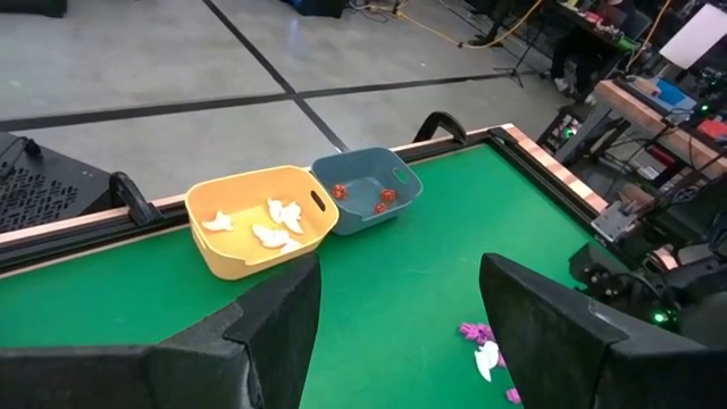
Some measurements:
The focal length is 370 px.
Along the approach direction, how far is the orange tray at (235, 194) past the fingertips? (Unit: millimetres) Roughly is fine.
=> 305 mm
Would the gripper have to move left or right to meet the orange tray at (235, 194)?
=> left
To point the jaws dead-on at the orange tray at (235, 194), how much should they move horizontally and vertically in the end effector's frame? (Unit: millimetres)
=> 163 mm left, 76 mm down
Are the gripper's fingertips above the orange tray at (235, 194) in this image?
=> no
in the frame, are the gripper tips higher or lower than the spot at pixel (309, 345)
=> higher
